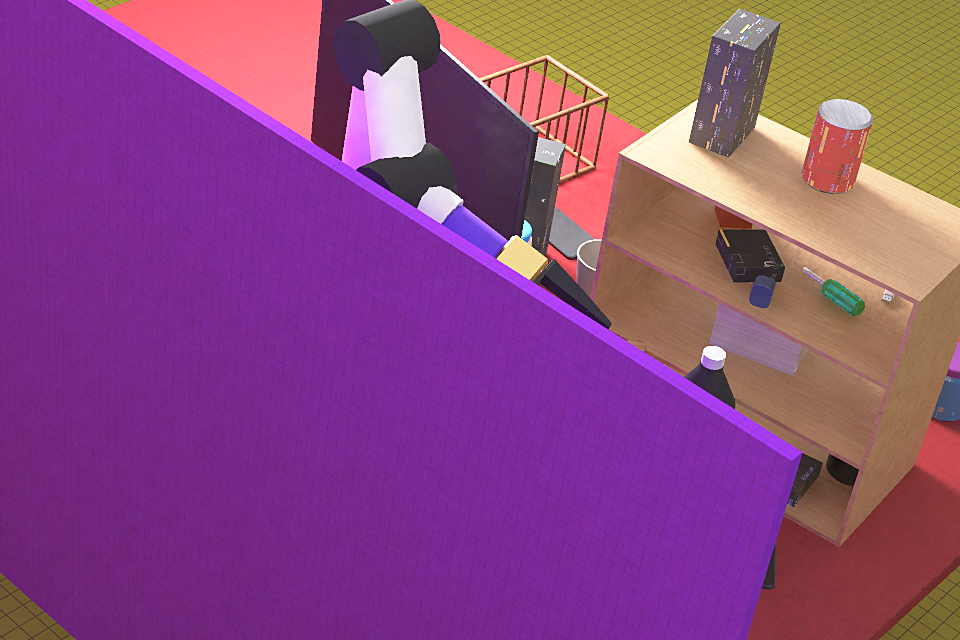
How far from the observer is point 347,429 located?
2.425m

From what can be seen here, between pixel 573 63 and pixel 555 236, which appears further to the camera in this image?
pixel 573 63

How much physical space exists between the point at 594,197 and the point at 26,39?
1.104 meters

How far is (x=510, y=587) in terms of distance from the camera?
2.322m

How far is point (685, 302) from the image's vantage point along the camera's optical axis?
283.9 centimetres

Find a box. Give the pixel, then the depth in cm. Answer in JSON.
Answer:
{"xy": [734, 82], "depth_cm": 256.9}

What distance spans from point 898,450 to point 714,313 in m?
0.336

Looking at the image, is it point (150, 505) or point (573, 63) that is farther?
point (573, 63)

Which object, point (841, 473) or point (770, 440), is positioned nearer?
point (770, 440)

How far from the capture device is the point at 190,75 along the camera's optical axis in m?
2.365

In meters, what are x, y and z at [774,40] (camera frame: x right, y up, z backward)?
(0.403, 0.382, -2.609)

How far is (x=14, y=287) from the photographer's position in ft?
9.408

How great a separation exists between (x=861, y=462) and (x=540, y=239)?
708 millimetres

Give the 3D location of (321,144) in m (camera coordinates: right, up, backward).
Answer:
(-0.254, 0.282, -3.063)

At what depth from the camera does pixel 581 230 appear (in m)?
3.208

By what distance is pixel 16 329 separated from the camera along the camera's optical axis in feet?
9.562

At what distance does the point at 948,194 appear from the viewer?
466.5 cm

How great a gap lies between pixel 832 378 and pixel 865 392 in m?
0.051
